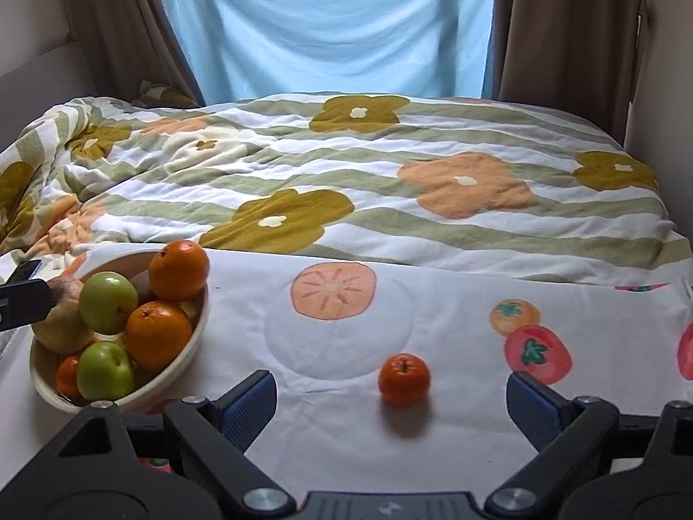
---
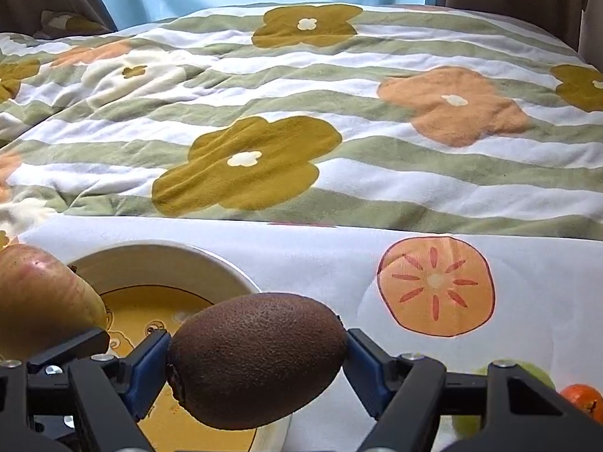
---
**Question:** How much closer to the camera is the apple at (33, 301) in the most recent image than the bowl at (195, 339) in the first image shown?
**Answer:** 136 mm

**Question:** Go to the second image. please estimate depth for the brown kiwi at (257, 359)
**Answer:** 117 mm

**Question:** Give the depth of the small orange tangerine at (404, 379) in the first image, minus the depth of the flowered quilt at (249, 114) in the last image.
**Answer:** -445 mm

